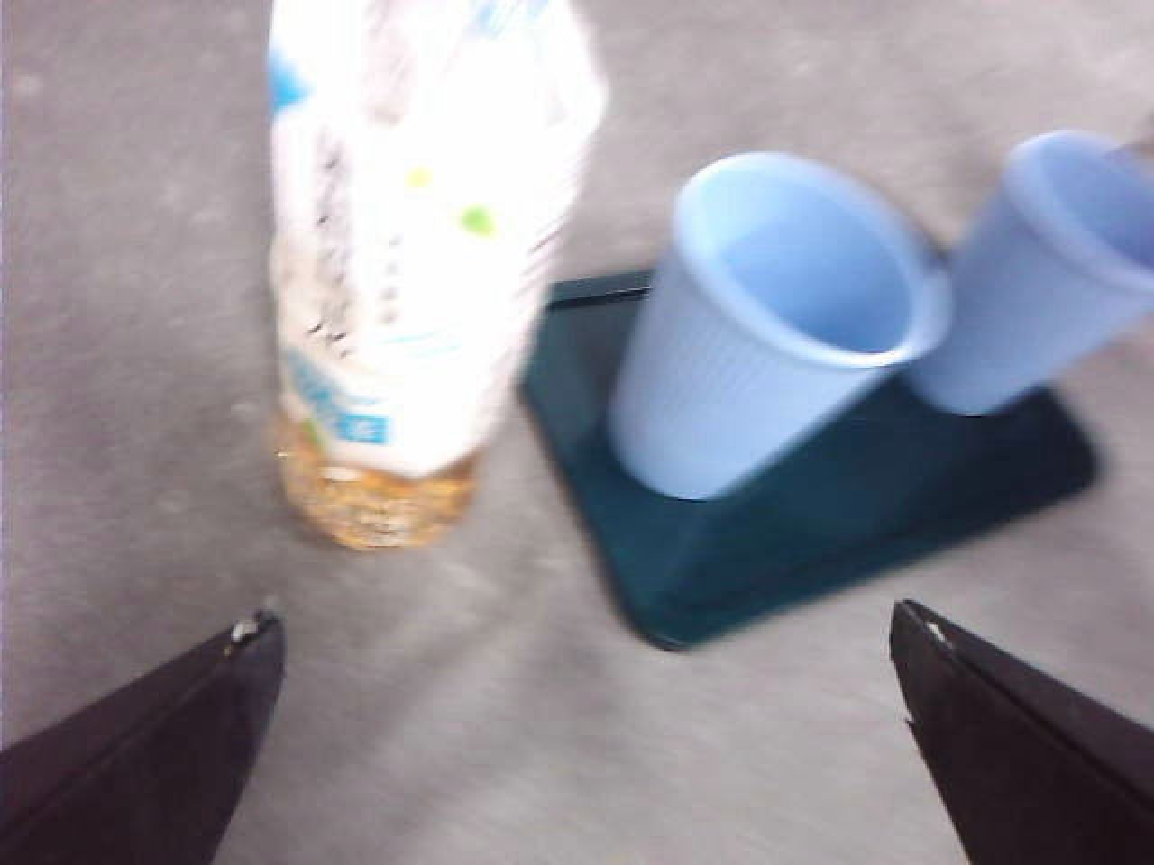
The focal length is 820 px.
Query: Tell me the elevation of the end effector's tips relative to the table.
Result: 14.7 cm.
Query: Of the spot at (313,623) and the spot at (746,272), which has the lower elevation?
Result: The spot at (313,623).
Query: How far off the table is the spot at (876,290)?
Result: 9.4 cm.
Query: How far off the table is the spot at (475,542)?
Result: 0.0 cm.
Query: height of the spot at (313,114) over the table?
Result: 15.9 cm.
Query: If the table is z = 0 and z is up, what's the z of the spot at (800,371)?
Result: 9.9 cm.
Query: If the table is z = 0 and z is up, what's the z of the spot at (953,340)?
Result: 3.7 cm.
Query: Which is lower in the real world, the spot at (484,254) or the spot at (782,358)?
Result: The spot at (782,358).
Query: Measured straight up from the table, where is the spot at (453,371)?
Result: 10.5 cm.
